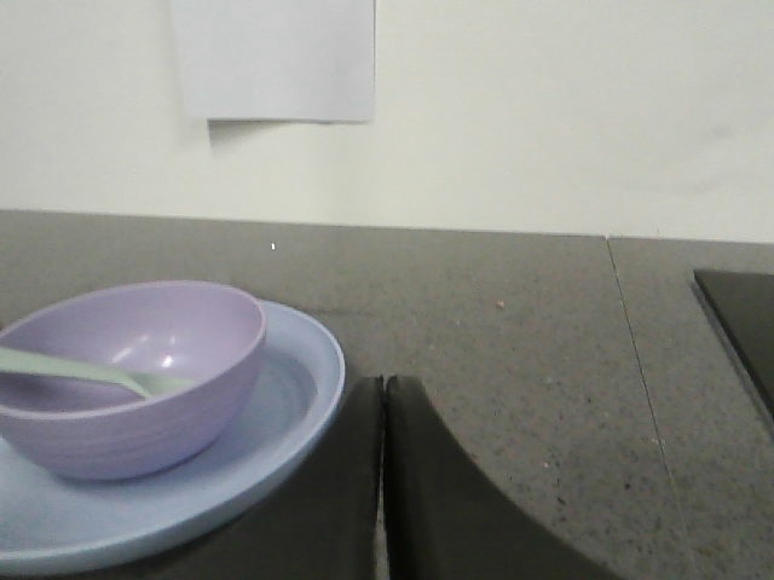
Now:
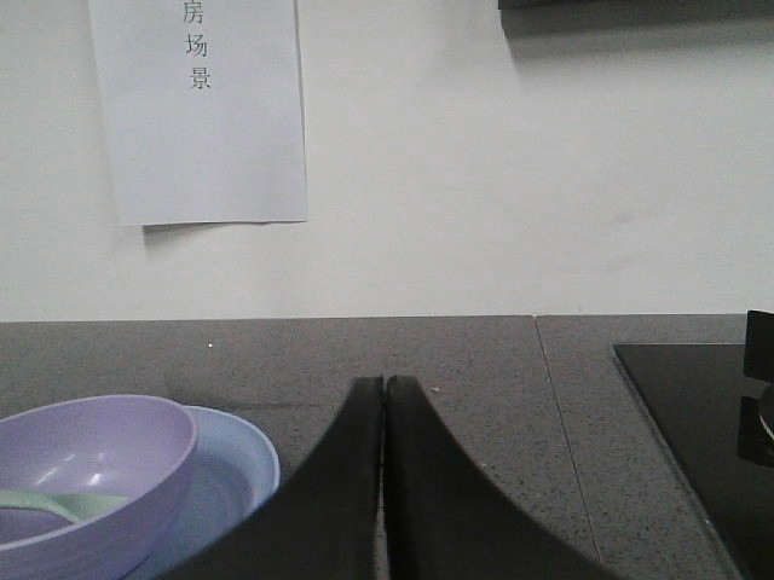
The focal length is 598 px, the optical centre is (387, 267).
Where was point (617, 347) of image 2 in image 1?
[697, 273]
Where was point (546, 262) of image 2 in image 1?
[626, 180]
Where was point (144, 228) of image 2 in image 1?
[209, 122]
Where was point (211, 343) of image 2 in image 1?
[273, 245]
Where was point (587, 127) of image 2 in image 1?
[691, 29]
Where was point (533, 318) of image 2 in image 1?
[606, 238]
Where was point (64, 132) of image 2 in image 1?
[131, 18]
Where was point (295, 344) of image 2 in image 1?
[357, 250]
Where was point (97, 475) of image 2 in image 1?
[169, 357]
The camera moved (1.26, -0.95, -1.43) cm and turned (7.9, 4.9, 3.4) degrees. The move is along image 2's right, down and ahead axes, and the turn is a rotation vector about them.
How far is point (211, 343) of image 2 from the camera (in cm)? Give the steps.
In image 1: (273, 245)
Lens distortion: small
Corrected for the turn = (273, 245) rotated by (-7.9, -4.9, -3.4) degrees = (220, 337)
Parallax in x = 220 - 211 = 9 px, too small to triangulate
Estimated depth ≈ 62.4 cm
